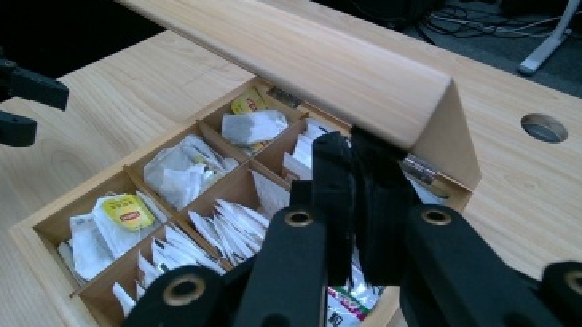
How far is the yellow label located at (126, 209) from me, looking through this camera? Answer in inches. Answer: 10.0
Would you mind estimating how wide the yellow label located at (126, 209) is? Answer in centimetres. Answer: 2.3
